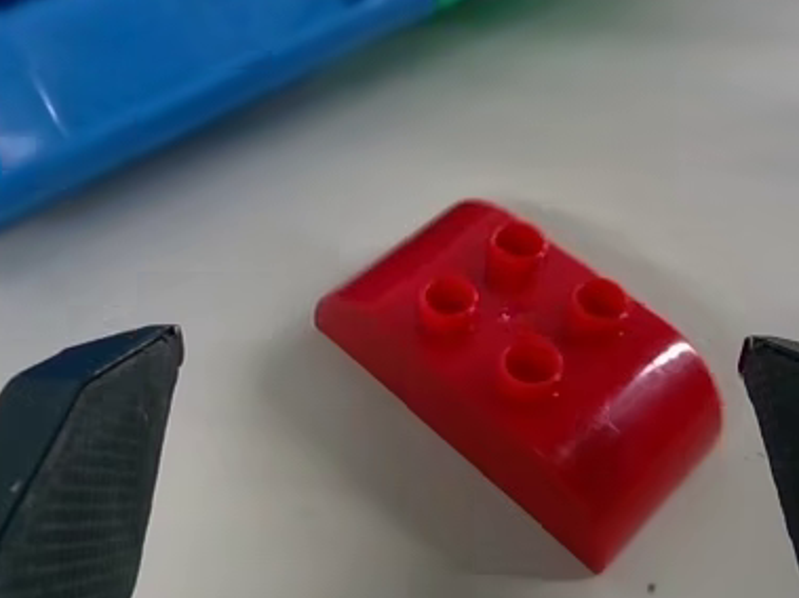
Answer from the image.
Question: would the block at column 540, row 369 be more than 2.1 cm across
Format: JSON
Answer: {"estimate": true}

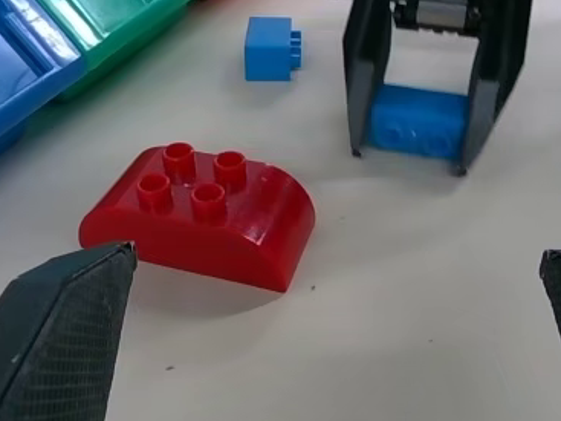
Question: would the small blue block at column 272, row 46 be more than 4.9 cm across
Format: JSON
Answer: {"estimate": false}

